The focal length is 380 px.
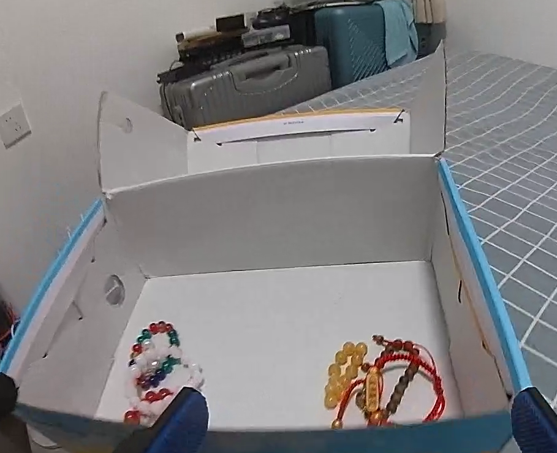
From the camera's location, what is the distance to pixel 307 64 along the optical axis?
1007 millimetres

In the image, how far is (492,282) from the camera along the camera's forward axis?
0.181 meters

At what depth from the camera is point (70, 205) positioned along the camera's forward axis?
1018mm

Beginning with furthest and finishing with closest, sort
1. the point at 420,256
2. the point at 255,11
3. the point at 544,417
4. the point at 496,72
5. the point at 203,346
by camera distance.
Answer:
the point at 255,11 > the point at 496,72 > the point at 420,256 > the point at 203,346 > the point at 544,417

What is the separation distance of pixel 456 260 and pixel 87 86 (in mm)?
1057

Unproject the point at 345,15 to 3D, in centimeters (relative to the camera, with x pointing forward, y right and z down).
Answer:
(99.3, 16.2, -63.9)

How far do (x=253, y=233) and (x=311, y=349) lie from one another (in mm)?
131

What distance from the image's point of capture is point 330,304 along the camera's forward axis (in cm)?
34.5

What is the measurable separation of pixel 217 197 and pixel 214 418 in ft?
0.651

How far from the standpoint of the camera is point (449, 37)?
1187 millimetres

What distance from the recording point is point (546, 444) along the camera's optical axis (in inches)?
2.51

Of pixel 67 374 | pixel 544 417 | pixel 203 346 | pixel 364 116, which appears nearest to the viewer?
pixel 544 417

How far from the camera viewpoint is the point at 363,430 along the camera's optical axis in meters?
0.138

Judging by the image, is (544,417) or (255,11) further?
(255,11)

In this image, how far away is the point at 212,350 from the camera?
33.1 cm

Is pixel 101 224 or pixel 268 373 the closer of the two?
pixel 268 373

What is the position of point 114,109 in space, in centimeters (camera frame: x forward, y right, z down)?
(40.4, -19.9, -14.2)

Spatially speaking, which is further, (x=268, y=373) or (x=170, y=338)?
(x=170, y=338)

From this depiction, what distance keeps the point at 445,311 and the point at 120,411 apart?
0.309 metres

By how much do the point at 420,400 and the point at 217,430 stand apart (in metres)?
0.169

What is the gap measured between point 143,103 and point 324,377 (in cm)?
101.2

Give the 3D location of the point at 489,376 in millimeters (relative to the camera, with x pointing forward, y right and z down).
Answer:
(172, 115, 81)

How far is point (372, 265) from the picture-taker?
1.236 ft
